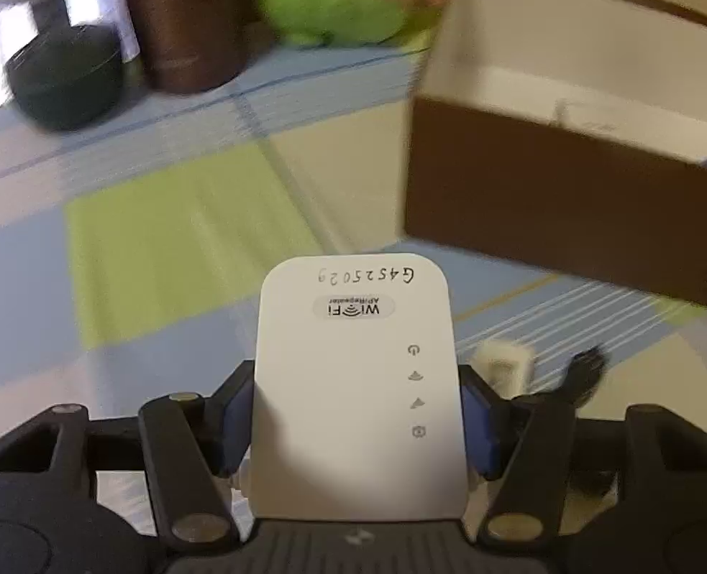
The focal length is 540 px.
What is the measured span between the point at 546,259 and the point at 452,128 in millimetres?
117

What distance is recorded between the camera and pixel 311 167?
0.403 metres

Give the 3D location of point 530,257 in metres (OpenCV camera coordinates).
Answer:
(0.116, -0.018, 0.339)

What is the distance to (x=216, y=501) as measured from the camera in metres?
0.070

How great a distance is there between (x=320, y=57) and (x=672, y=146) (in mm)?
350

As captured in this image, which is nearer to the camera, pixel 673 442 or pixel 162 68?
pixel 673 442

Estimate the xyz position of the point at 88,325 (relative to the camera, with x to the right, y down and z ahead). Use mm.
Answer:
(-171, 27, 318)

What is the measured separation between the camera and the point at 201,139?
1.392ft

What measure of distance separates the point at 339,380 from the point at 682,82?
18.79 inches

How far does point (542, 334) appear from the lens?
317 millimetres

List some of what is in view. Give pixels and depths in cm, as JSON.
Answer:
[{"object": "white WiFi repeater", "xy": [355, 363], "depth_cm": 14.0}, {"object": "brown cardboard box", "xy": [589, 212], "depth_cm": 29.0}]

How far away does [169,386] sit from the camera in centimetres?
29.6

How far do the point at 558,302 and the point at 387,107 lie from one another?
22.8 centimetres

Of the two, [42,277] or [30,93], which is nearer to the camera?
[42,277]

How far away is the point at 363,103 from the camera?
1.479 ft

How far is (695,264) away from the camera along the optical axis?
29.4 cm

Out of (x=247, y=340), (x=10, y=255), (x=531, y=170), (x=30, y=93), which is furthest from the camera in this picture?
(x=30, y=93)

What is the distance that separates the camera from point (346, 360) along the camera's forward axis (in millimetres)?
141
